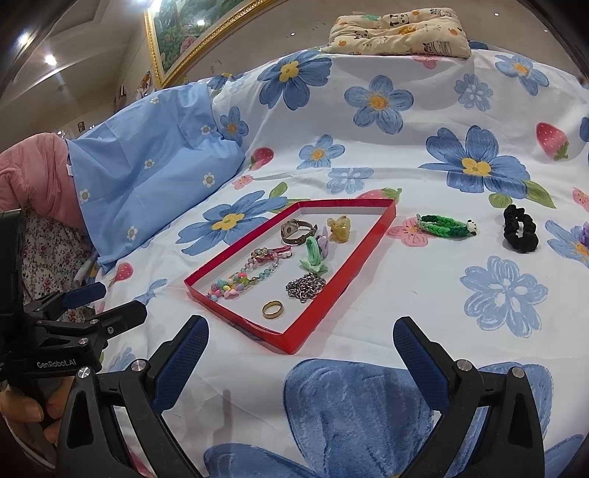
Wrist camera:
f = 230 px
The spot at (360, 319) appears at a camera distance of 193 mm.
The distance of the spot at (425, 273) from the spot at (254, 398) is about 203 mm.
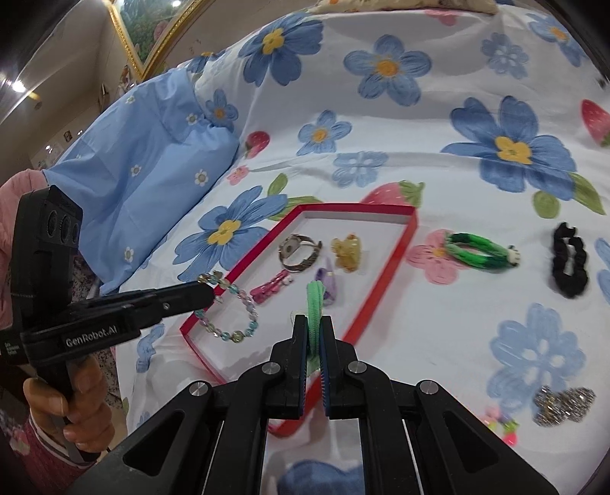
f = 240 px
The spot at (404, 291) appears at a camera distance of 222 mm.
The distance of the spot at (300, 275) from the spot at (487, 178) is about 318 mm.
